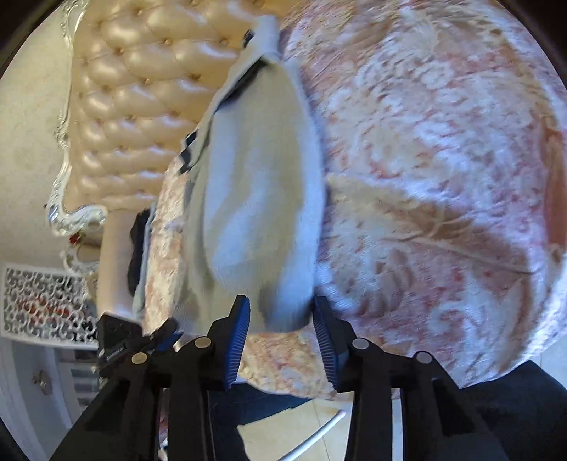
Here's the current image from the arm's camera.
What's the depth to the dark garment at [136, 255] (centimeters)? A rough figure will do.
Roughly 60 cm.

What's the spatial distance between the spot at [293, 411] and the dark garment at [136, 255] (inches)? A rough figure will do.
33 in

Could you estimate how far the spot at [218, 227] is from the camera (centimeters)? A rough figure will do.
17 cm, roughly.

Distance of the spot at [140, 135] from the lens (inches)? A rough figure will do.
It's 22 in away.

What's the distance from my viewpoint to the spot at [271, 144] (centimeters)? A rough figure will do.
It's roughly 15 cm from the lens.

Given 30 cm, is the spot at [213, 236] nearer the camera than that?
yes

